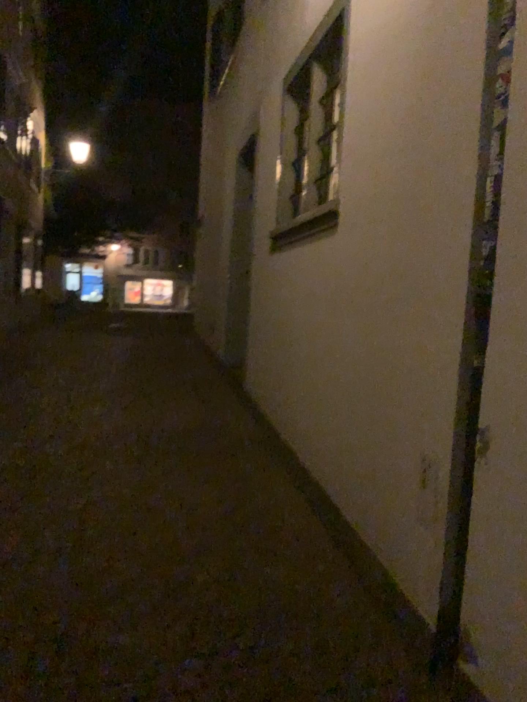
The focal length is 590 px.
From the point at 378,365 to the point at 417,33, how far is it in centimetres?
143

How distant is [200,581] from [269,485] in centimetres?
131

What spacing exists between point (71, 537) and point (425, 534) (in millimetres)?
2015

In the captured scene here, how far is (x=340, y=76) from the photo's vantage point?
346 centimetres

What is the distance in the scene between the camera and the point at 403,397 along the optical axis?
8.13 ft

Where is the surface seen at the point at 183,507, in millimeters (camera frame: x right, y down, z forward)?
(-494, 1032, 3705)

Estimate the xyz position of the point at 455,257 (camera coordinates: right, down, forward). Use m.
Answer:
(0.70, -0.31, 2.13)

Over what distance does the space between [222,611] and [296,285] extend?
2389 millimetres

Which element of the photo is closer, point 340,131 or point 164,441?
point 340,131

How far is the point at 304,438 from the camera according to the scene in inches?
154

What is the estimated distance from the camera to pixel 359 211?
3.09 meters

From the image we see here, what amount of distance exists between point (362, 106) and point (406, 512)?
6.75 ft

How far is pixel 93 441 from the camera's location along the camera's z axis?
4895 mm

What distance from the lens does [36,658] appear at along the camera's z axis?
2.30 metres

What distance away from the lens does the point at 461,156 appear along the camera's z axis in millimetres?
2111

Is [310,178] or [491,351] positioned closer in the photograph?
[491,351]

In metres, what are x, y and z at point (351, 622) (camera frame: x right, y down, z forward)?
(0.39, 1.23, 2.58)

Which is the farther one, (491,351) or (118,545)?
(118,545)

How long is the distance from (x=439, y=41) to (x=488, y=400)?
142cm

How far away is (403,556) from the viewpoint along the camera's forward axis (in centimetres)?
240

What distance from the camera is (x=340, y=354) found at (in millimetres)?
3238

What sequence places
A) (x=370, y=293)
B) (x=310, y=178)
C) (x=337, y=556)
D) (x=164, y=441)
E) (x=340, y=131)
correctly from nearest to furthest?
(x=370, y=293) < (x=337, y=556) < (x=340, y=131) < (x=310, y=178) < (x=164, y=441)

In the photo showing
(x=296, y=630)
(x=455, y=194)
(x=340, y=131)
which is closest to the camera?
(x=455, y=194)
